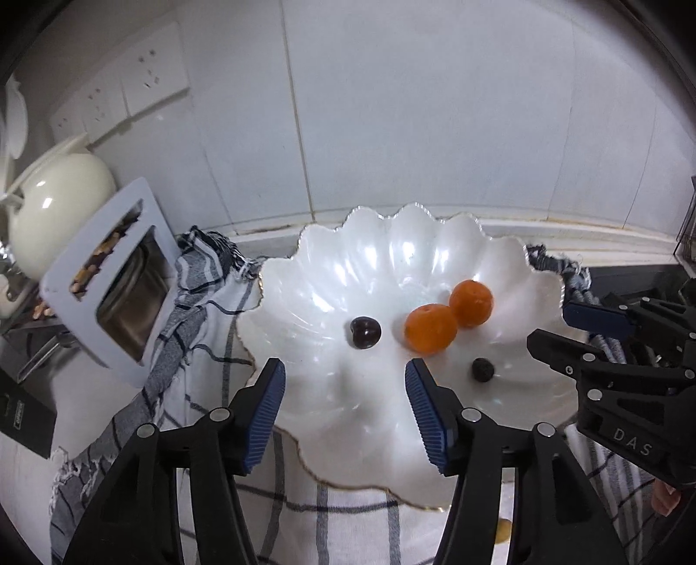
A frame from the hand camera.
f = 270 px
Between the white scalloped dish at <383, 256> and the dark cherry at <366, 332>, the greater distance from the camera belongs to the white scalloped dish.
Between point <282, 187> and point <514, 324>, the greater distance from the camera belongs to point <282, 187>.
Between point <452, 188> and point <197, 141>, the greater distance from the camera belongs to point <452, 188>.
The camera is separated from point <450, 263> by 287 mm.
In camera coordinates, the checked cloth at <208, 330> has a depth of 258 mm.
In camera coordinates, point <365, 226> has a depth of 286 mm.
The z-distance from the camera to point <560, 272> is 242 mm.
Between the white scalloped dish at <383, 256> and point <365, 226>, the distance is 39 mm.
